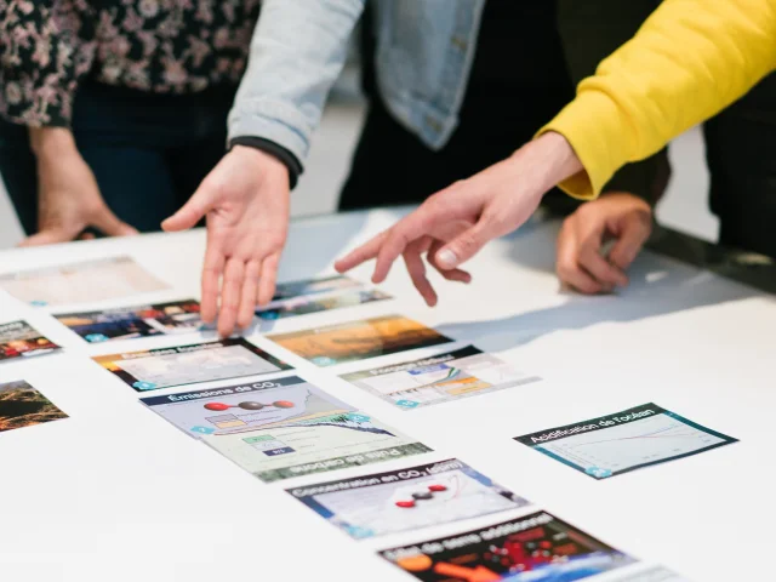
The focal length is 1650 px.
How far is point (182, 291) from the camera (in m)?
1.62
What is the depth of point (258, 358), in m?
1.47
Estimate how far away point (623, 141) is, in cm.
157.4
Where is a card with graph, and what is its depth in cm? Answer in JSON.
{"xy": [406, 500], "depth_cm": 122.8}
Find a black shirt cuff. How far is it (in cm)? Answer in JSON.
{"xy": [274, 152], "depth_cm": 166.6}
